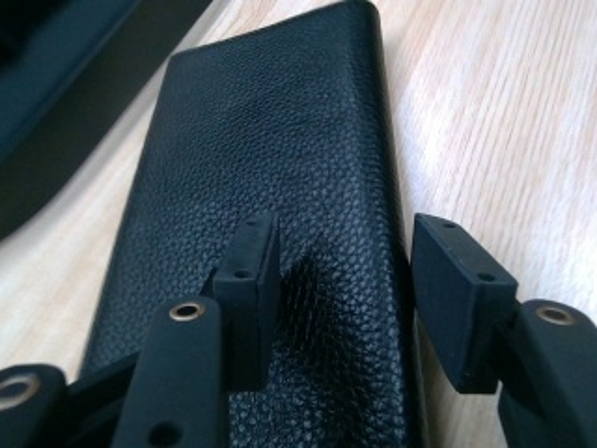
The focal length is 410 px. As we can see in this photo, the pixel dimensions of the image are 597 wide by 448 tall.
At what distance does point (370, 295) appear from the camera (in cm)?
8.9

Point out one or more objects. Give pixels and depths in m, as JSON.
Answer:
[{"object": "wallet", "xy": [277, 187], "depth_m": 0.116}]

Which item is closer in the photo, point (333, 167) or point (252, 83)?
point (333, 167)

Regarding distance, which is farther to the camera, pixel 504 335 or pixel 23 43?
pixel 23 43

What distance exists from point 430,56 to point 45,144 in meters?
0.169

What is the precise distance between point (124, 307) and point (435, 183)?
0.101 m

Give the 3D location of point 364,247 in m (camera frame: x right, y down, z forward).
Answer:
(0.016, 0.006, 0.095)

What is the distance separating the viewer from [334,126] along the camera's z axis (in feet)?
0.402

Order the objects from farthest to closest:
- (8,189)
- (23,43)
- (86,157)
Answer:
(23,43)
(86,157)
(8,189)

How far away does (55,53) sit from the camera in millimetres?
273

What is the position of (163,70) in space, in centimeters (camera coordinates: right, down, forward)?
(-7.3, -8.3, 21.9)

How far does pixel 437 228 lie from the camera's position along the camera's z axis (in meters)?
0.087

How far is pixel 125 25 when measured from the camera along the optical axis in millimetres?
198

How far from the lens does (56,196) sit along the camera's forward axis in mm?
193

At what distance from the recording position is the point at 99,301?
0.120 m

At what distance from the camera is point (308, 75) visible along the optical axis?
14.4 cm

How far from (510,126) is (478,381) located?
0.093 m

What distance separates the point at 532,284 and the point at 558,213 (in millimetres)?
23
